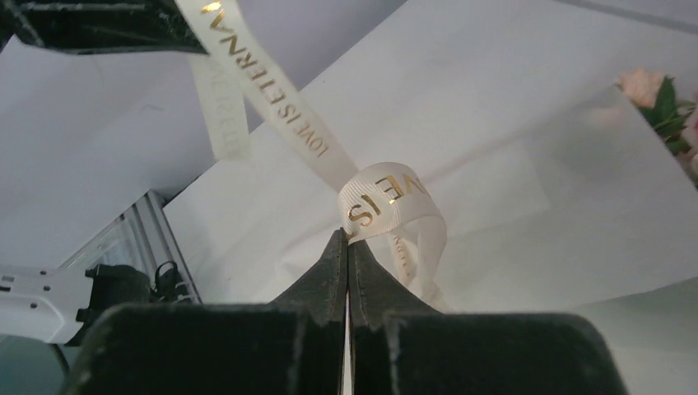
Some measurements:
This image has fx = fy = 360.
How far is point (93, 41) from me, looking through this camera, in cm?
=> around 16.4 cm
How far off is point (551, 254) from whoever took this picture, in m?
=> around 0.321 m
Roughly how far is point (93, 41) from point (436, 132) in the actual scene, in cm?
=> around 41.7 cm
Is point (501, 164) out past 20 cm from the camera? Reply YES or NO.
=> YES
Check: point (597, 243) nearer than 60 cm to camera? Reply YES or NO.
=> YES
